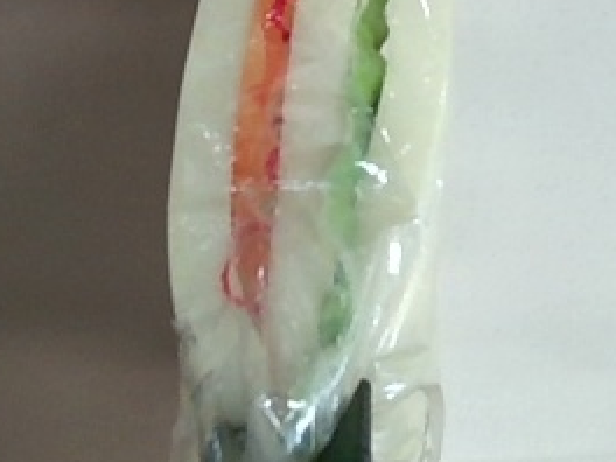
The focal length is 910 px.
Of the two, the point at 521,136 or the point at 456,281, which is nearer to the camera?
the point at 521,136

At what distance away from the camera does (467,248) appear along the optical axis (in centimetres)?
31.1

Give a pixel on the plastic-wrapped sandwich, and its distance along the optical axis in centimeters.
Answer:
(313, 176), 14.7 centimeters

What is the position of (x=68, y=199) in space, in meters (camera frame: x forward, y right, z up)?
(0.309, -0.077, 0.011)

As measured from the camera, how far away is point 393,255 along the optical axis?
15.0 cm

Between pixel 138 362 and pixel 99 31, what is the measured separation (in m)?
0.12

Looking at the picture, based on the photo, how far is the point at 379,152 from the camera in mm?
153

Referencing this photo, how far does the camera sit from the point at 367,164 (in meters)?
0.15

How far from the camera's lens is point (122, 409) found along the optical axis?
343mm

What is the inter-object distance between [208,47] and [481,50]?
0.14 meters

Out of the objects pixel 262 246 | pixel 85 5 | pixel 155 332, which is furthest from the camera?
pixel 155 332

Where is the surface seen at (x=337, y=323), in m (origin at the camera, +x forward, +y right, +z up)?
(0.142, 0.005, -0.014)

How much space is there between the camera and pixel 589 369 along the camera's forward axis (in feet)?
1.09

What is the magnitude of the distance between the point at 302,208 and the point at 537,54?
0.543 feet

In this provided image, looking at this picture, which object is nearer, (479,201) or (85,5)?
(85,5)

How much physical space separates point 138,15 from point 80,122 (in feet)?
0.13

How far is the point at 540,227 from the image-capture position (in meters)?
0.31

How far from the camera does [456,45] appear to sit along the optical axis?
0.921 ft
